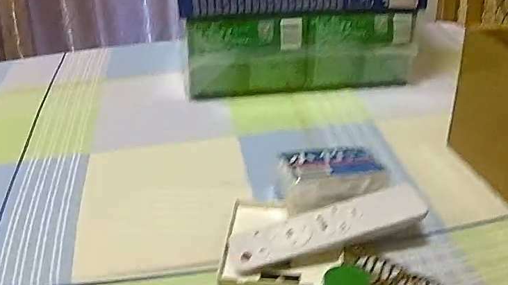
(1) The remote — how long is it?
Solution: 14.9 cm.
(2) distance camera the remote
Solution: 36.4 cm.
